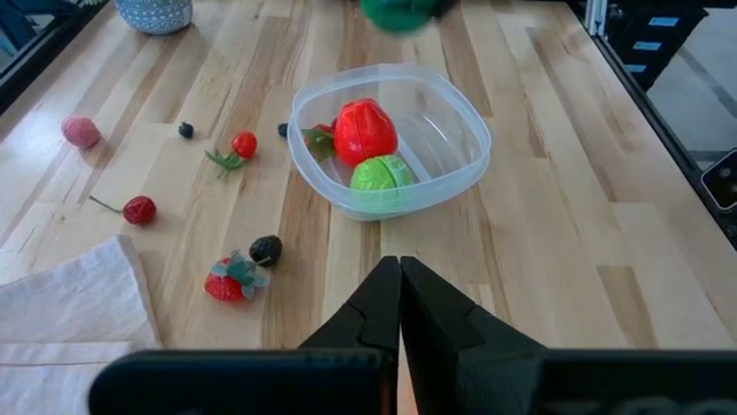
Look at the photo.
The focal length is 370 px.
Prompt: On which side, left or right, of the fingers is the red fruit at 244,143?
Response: For alignment with the red fruit at 244,143, the direction of travel is left.

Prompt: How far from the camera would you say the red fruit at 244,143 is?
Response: Along the camera's viewing axis, the red fruit at 244,143 is 36.3 centimetres out.

